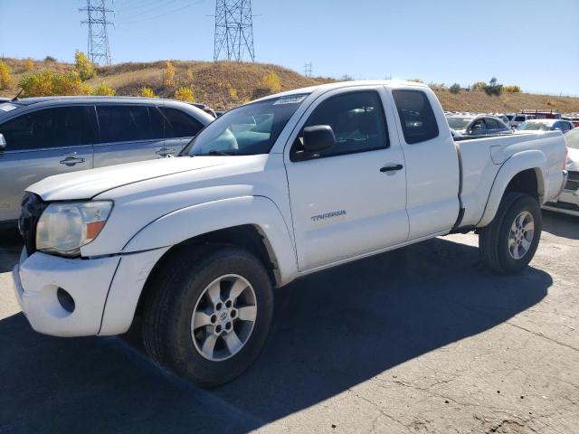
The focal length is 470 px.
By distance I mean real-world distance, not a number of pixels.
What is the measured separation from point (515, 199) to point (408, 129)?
5.43 ft

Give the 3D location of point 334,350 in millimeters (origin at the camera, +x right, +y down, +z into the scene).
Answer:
(326, 972, 3443)

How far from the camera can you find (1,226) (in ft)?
18.5

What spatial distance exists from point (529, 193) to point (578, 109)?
77.3 metres

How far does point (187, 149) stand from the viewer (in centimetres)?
427

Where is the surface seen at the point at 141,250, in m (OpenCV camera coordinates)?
(-0.82, 0.18, 2.63)

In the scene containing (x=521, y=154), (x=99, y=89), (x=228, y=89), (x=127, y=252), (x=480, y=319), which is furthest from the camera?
(x=228, y=89)

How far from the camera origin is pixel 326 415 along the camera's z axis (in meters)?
2.70

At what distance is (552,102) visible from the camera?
70.4m

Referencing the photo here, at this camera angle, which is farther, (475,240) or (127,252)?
(475,240)

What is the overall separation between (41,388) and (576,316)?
4205mm

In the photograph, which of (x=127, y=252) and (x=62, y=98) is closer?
(x=127, y=252)

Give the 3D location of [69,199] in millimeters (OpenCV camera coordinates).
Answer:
(-1272, -102, 2729)

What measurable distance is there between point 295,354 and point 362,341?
0.54 meters

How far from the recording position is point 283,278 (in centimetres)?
330

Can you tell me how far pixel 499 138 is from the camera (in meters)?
4.73

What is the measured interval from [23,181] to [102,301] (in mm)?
3807

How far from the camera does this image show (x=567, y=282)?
4.93 m

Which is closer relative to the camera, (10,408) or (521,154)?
(10,408)

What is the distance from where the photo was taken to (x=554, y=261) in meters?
5.67

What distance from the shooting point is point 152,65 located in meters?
61.5

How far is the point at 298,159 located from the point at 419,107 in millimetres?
1591

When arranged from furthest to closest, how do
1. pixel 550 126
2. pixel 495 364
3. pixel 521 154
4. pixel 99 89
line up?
pixel 99 89
pixel 550 126
pixel 521 154
pixel 495 364
